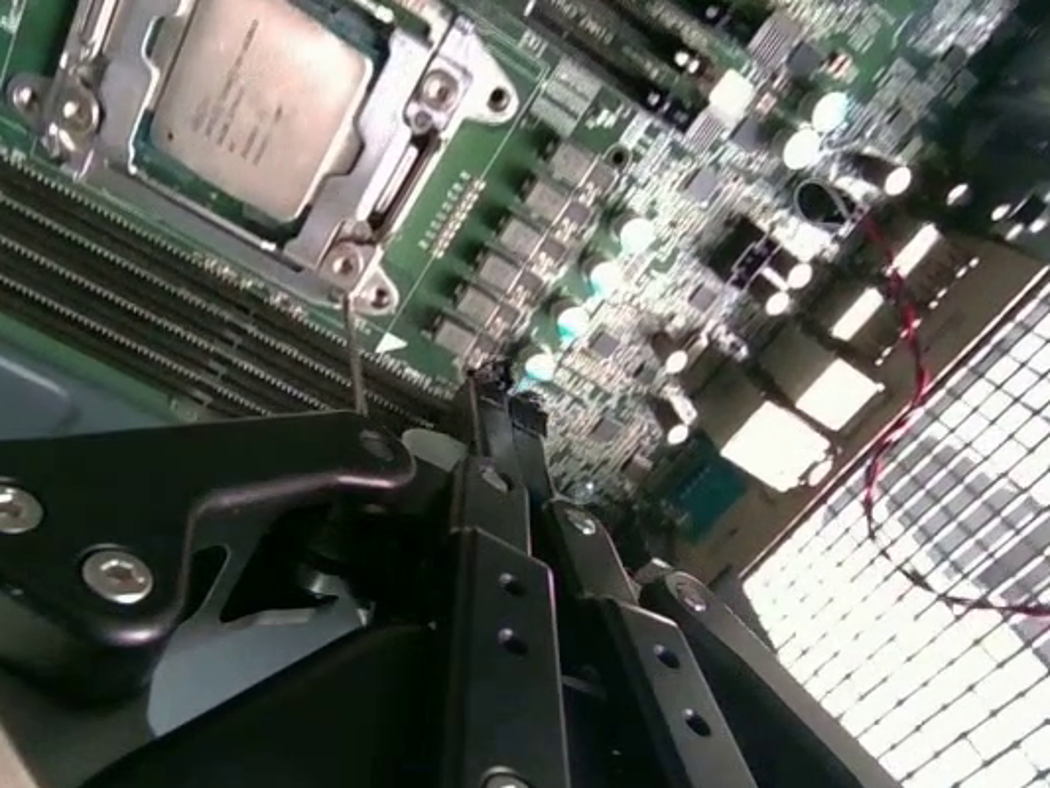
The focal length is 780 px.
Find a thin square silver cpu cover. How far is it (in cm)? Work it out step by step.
Pixel: (264, 89)
Opposite edges: (177, 56), (356, 151)
Size in the image = sqrt((356 - 177)^2 + (151 - 56)^2) = 203 px
Physical size ≈ 4.3 cm
Depth = focal length * physical size / size in the image = 780 * 4.3 / 203 = 16.5 cm
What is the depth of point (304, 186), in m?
0.184
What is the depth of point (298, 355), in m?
0.212
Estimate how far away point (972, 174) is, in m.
0.185
